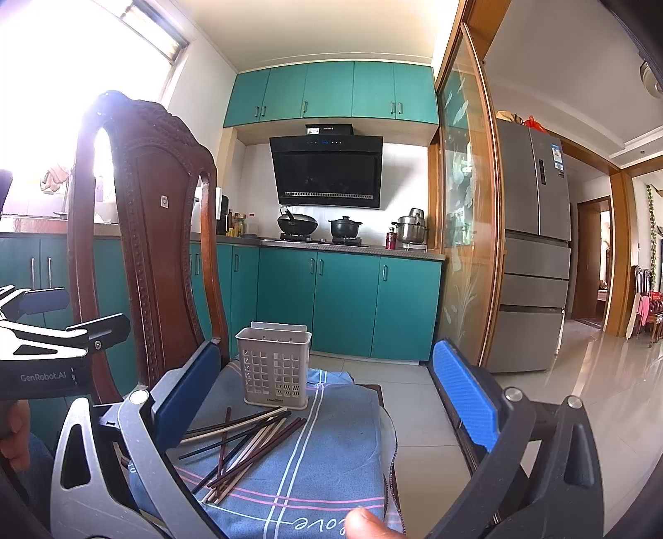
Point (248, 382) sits 470 mm from the camera.
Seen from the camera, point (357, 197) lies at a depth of 2061 mm.
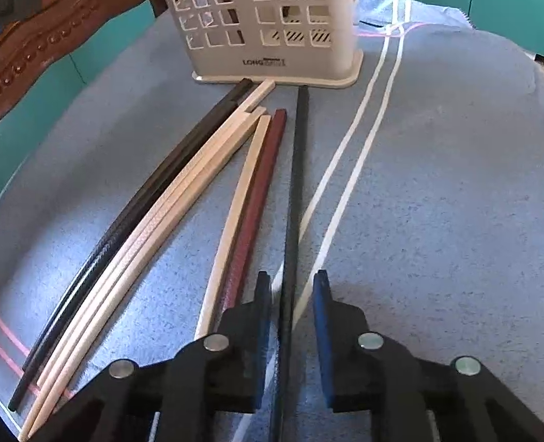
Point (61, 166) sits 198 mm from the camera.
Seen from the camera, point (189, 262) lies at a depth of 146 mm.
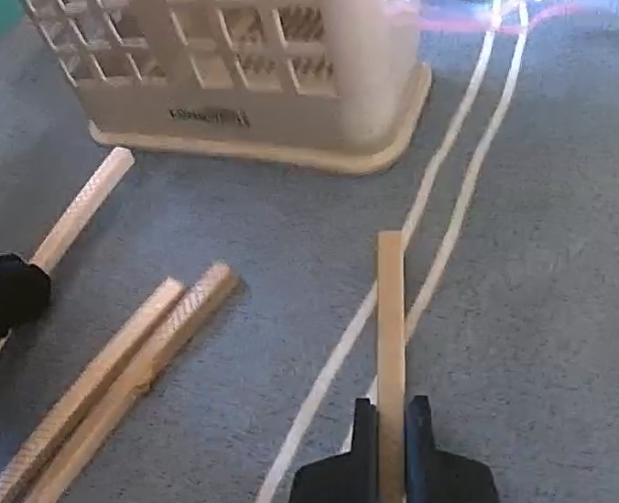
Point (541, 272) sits 142 mm from the camera.
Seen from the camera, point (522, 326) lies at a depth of 135 mm.
